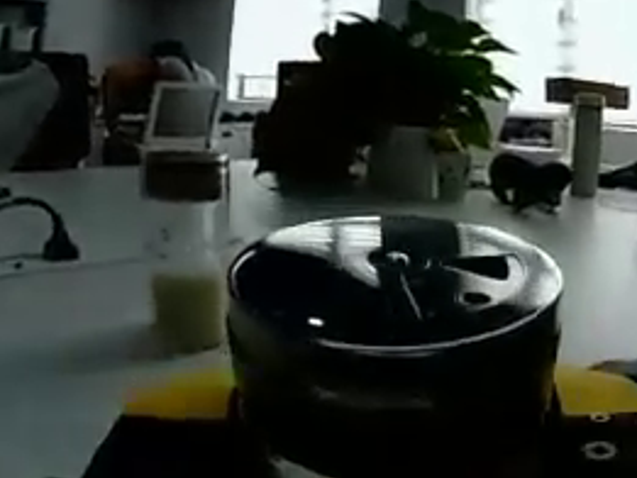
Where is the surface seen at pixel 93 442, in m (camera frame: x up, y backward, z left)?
(-0.102, -0.219, 0.110)

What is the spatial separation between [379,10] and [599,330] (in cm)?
290.9

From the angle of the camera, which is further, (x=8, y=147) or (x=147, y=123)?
(x=147, y=123)

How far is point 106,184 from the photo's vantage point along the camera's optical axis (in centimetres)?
87.0

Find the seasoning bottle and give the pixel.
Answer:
[394, 323]

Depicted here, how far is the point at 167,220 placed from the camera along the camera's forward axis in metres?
0.302

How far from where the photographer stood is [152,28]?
4798 millimetres

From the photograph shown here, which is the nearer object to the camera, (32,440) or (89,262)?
(32,440)

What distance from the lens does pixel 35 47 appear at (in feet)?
13.243

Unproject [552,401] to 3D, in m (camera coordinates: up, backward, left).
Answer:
(-0.034, -0.090, -0.044)

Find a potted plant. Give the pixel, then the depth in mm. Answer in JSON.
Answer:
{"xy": [394, 89], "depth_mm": 901}

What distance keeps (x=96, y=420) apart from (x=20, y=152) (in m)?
0.941

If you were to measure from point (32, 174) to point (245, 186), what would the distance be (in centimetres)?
43.5

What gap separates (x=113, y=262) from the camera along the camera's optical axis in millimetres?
472

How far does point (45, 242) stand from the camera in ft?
1.501

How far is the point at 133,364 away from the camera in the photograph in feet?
0.975

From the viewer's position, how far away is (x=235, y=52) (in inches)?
162.54

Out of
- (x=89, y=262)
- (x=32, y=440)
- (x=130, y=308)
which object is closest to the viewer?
(x=32, y=440)

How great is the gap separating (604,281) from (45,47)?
4.942 meters
